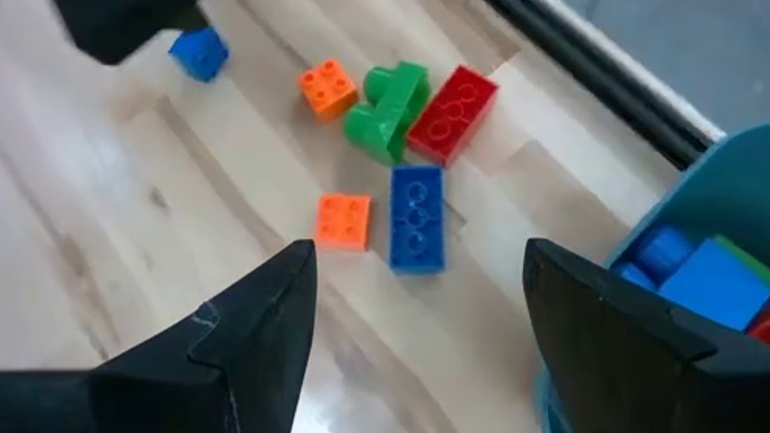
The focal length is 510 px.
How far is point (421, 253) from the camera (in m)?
0.302
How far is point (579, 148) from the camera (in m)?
0.337
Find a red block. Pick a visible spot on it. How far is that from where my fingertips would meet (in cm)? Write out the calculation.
Where the fingertips would meet: pixel (433, 265), depth ≈ 10.9 cm
Red block: pixel (457, 107), depth ≈ 33.0 cm
Ahead = object depth - fingertip depth = 33.0 - 10.9 = 22.1 cm
Right of the fingertips ≈ 3.7 cm
Down from the fingertips ≈ -6.5 cm
Total distance = √(ahead² + right² + down²) = √(22.1² + 3.7² + (-6.5)²) = 23.3 cm
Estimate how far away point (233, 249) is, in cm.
33.3
